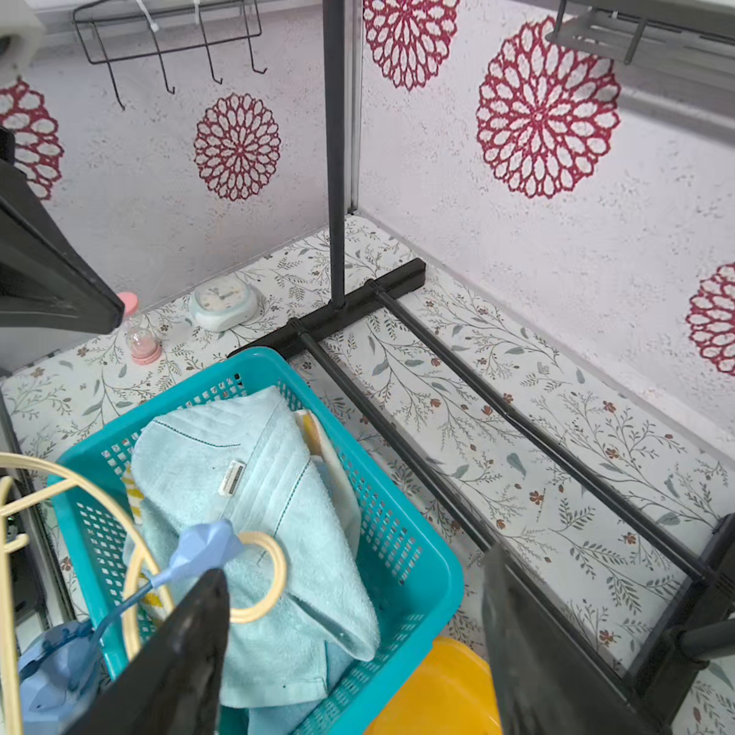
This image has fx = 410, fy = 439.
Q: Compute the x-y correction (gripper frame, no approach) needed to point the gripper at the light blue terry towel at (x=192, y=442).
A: left by 18.2 centimetres / down by 18.6 centimetres
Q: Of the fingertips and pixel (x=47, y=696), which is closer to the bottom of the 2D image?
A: pixel (x=47, y=696)
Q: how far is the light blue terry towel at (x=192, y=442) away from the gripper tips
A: 39.5 centimetres
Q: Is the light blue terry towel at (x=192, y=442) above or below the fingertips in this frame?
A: above
